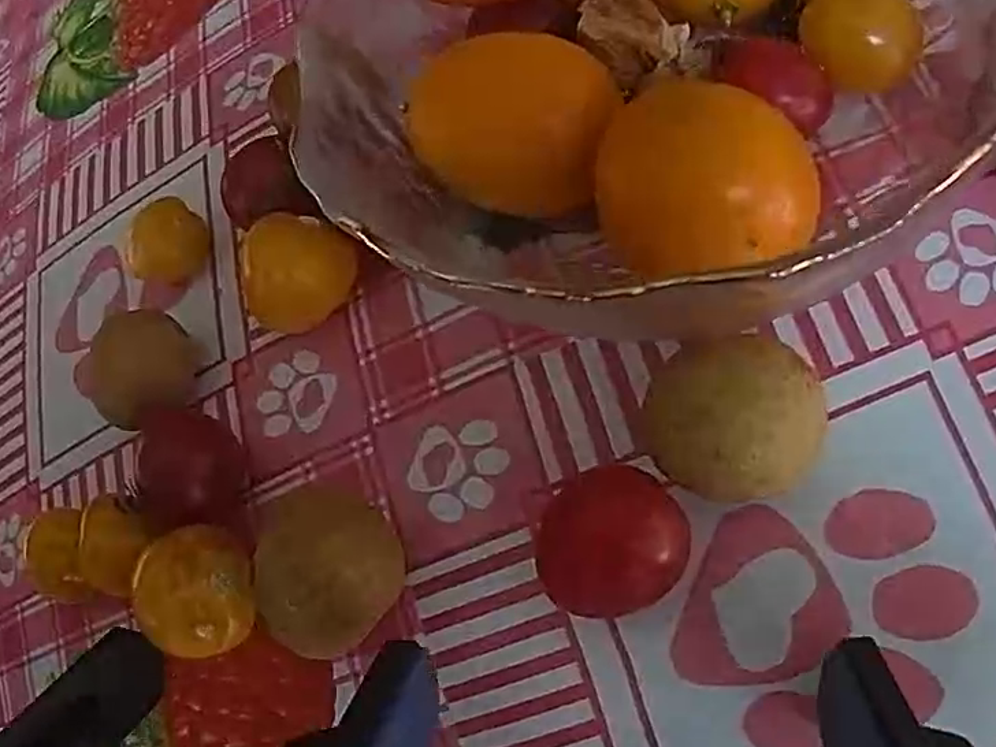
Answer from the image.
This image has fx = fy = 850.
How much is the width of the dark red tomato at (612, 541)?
~2.3cm.
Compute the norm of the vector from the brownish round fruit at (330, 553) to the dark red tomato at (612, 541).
~4.5cm.
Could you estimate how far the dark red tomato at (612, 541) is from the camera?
~12.0cm.
